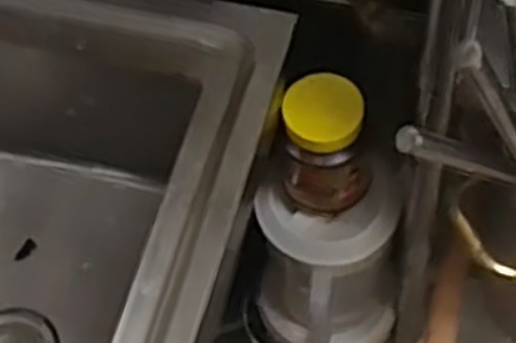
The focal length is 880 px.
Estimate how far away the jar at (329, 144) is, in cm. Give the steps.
Opposite edges: (323, 72), (326, 217)
Actual size ≈ 14.6 cm
Size in pixels = √((326 - 323)² + (217 - 72)²) = 145 px
Distance = focal length · actual size / size in pixels = 880 · 14.6 / 145 = 88.6 cm
